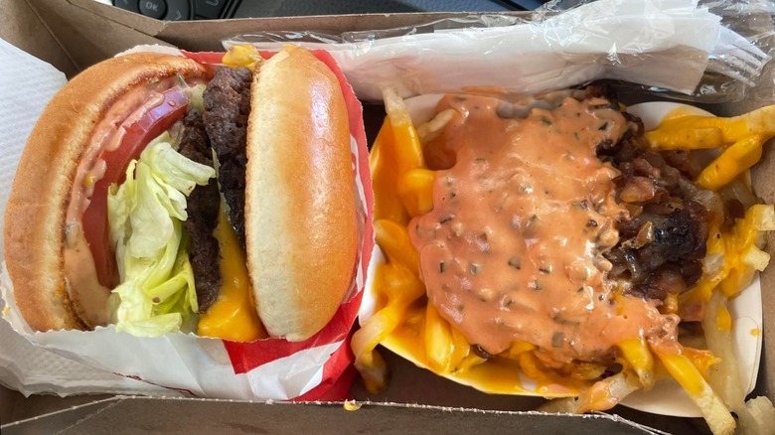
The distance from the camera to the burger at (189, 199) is 12 inches.
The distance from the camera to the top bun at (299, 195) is 11 inches.
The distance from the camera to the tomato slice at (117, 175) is 12 inches.
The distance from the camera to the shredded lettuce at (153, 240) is 12 inches.
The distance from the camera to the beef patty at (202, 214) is 12 inches.
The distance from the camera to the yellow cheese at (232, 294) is 12 inches.
